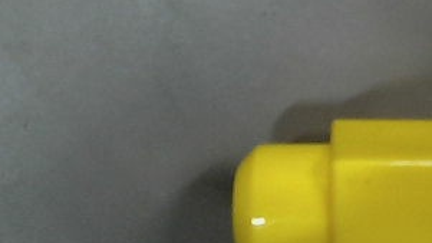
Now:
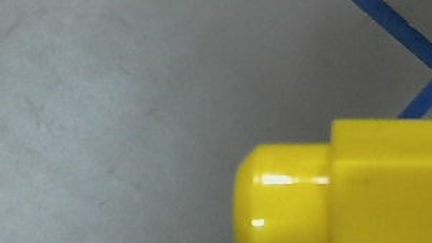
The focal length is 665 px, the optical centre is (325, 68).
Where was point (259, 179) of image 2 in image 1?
moved
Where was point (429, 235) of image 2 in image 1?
moved
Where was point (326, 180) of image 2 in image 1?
moved
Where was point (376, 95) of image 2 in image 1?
out of view
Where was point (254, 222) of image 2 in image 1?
moved
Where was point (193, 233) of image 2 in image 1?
out of view
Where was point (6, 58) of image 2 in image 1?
out of view
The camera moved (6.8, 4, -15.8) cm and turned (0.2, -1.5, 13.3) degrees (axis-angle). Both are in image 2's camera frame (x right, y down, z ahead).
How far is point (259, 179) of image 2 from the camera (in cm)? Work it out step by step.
In image 1: it moved, so can't triangulate
Depth ≈ 15.4 cm
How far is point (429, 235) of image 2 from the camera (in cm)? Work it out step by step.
In image 1: it moved, so can't triangulate
Depth ≈ 14.1 cm
